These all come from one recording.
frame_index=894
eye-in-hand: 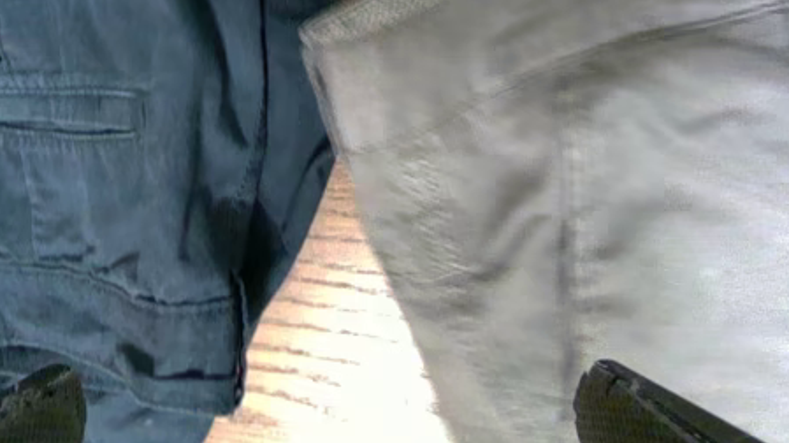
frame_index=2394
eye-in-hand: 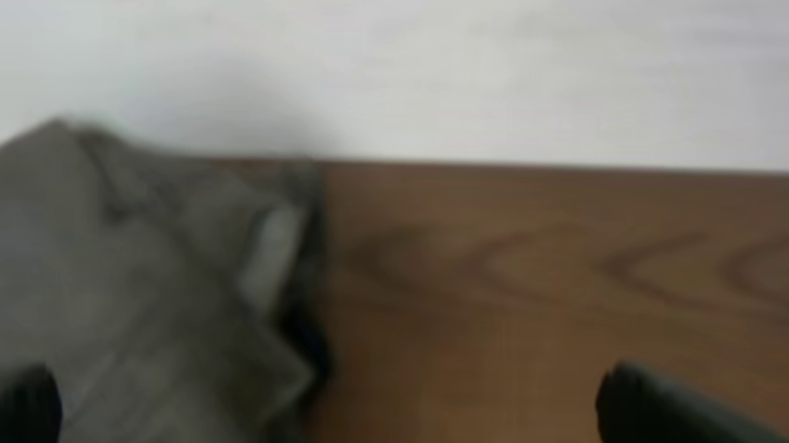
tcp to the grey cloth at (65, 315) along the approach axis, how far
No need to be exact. 202 mm
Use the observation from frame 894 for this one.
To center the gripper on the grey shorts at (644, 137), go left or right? Right
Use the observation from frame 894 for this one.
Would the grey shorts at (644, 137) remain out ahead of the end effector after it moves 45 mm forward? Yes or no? Yes
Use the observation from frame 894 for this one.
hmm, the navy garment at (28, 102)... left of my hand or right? Left
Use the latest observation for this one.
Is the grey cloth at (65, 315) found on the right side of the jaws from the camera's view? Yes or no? No
